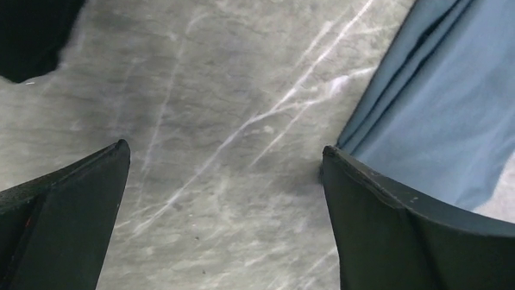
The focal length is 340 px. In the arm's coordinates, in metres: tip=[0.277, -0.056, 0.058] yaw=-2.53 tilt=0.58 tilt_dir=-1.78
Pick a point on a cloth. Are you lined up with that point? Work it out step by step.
Cloth: pixel (431, 124)
Where the gripper would land: (189, 103)
Gap right in the image ≈ 0.188 m
Gap up in the image ≈ -0.047 m
Image right, in the arm's axes = (cos(yaw), sin(yaw)) = (cos(-2.53), sin(-2.53)) = (-0.819, -0.574)
Image up, in the arm's axes = (-sin(yaw), cos(yaw)) = (0.574, -0.819)
Move = gap right × image right + gap up × image up = 0.188 × (-0.819, -0.574) + (-0.047) × (0.574, -0.819) = (-0.181, -0.069) m
Target = tip + move = (0.277, -0.056) + (-0.181, -0.069) = (0.096, -0.125) m
Length of the move = √((-0.181)² + (-0.069)²) = 0.194 m
Lined up (within 0.02 m)? 0.194 ≥ 0.02, so no
